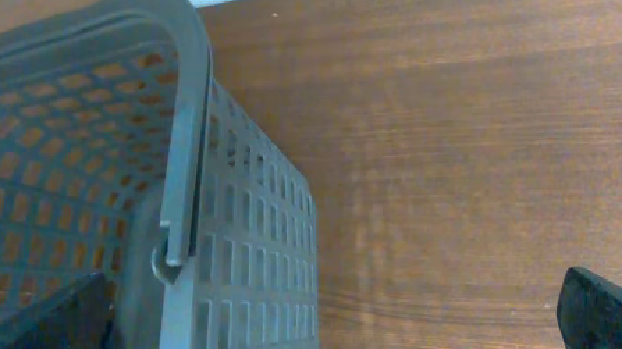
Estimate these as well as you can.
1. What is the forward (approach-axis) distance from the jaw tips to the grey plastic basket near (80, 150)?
Approx. 31.2 centimeters
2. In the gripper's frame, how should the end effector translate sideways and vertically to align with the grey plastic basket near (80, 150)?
25.2 centimeters left / 13.2 centimeters down
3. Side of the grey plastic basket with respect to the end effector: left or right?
Left
